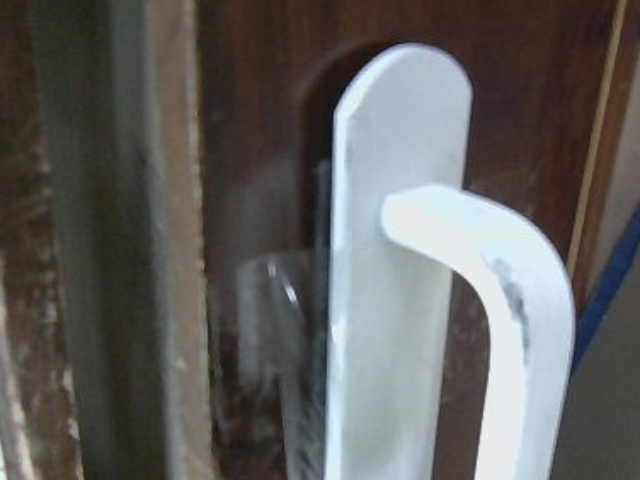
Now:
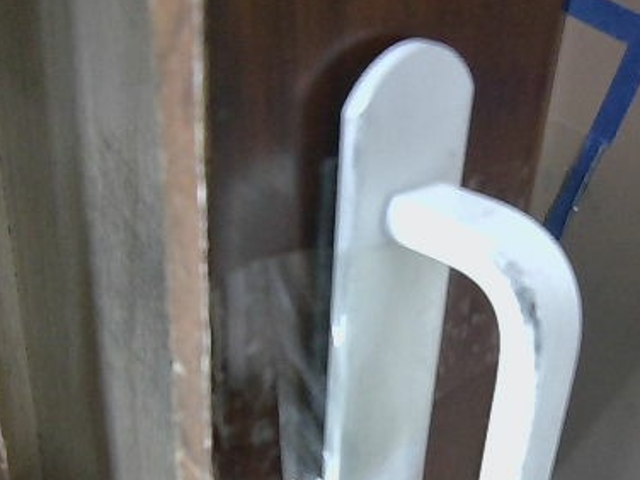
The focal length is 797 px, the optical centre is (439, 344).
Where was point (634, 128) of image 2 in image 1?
out of view
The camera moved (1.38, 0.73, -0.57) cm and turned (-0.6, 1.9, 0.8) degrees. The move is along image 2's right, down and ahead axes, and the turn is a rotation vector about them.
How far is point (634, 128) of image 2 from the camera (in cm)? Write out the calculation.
Same point in image 1: out of view, so can't triangulate
Depth by eye: about 26.3 cm
